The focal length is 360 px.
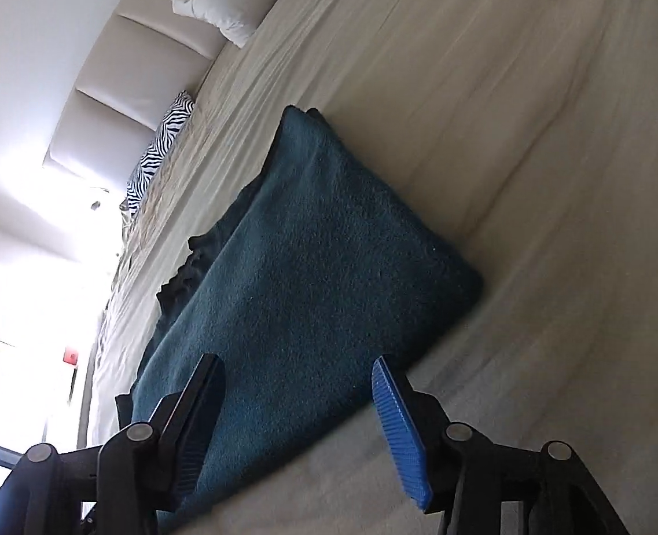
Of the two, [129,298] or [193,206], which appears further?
[129,298]

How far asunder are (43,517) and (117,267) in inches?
54.02

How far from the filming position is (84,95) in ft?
4.399

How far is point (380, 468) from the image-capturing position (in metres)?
0.128

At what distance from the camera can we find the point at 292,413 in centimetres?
17.6

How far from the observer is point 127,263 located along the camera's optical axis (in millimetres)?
1064

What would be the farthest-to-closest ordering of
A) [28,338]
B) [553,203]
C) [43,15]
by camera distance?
1. [28,338]
2. [43,15]
3. [553,203]

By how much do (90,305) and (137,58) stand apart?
5.009ft

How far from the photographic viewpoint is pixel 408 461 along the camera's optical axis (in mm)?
75

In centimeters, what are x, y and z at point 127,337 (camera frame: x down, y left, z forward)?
(14.3, 40.8, 63.6)

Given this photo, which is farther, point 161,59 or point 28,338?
point 28,338

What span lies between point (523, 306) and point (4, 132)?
2.406 metres

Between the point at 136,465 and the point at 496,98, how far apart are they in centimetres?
20.4

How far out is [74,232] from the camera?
1.861 meters

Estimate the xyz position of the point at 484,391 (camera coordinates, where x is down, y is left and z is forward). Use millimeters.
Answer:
(43, -56, 113)

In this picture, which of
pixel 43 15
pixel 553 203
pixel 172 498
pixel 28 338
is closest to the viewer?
pixel 172 498

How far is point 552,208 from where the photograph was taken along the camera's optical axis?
11.8 cm

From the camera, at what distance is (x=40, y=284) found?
5.549ft

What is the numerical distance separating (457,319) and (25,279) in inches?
94.09

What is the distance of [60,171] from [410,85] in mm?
2104

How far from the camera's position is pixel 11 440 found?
4.810ft

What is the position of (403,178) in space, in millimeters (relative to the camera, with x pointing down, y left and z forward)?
(-49, -41, 189)
